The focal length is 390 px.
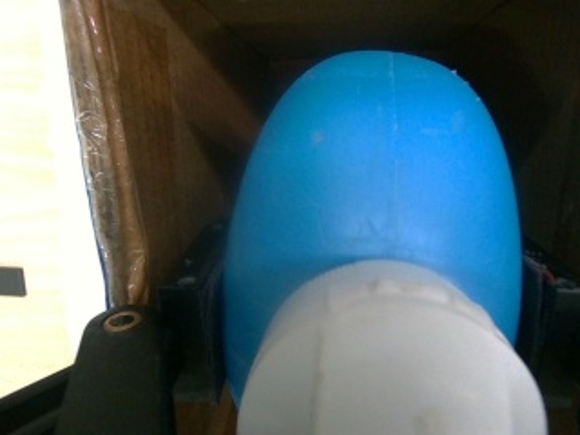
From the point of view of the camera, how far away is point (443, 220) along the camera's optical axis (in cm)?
6.4

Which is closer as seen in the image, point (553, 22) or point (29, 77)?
point (553, 22)

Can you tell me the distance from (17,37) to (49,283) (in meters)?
0.159

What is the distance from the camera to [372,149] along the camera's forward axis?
0.209ft

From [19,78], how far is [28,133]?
33mm

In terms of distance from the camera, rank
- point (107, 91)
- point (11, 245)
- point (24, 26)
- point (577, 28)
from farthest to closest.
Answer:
point (11, 245) > point (24, 26) > point (577, 28) > point (107, 91)

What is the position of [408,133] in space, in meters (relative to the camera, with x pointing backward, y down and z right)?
(-0.064, -0.014, 0.020)

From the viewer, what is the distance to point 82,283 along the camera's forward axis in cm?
27.5

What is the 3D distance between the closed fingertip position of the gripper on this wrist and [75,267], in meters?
0.229

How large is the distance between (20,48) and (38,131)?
5.0 cm

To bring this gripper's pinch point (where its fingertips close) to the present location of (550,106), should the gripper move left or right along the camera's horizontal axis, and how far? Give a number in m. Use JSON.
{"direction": "right", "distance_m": 0.050}

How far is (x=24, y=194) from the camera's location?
27.2 centimetres

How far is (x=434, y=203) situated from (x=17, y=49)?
28.6 centimetres

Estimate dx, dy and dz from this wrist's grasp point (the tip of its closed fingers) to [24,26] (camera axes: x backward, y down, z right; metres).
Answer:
(-0.135, -0.123, -0.177)

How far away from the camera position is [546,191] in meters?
0.090

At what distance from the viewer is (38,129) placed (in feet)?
0.854

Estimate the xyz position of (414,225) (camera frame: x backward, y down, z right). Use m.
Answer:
(-0.063, 0.001, 0.020)

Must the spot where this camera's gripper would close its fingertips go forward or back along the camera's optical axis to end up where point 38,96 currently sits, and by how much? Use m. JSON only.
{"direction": "forward", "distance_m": 0.143}

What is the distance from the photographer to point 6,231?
28.0 centimetres

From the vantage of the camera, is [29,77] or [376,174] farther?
[29,77]

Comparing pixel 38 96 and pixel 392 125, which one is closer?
pixel 392 125

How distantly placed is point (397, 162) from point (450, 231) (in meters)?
0.015

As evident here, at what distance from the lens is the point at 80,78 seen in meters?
0.057

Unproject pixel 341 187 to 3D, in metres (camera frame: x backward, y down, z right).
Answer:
(-0.063, -0.005, 0.008)

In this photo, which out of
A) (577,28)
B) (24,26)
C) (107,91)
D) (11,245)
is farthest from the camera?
(11,245)

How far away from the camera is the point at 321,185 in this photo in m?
0.064

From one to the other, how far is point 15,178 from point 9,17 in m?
0.099
